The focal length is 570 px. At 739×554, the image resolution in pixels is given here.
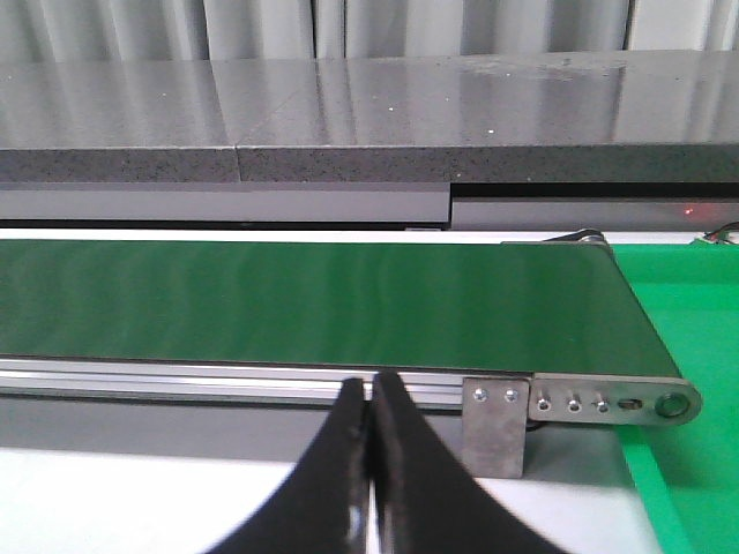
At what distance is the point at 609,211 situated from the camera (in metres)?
0.589

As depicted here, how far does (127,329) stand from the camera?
33.9cm

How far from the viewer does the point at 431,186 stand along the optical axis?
0.591m

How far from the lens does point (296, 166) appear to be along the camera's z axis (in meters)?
0.585

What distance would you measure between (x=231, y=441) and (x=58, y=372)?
106mm

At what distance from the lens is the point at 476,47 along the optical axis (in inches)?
45.51

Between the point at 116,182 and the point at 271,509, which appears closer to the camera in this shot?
the point at 271,509

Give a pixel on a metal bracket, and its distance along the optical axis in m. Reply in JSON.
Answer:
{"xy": [497, 426], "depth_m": 0.301}

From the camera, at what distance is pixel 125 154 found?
60.0 cm

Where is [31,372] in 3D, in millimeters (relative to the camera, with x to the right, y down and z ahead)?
(-187, 61, 320)

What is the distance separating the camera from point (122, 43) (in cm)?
120.3

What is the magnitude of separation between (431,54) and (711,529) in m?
1.038

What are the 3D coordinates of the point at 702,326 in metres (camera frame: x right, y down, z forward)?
(0.255, 0.047, 0.434)

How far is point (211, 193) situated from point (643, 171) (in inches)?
17.35

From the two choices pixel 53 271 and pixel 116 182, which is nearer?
pixel 53 271

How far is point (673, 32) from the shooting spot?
3.507 ft

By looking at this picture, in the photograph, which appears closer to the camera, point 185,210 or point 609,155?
point 609,155

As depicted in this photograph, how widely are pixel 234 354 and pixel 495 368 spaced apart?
140mm
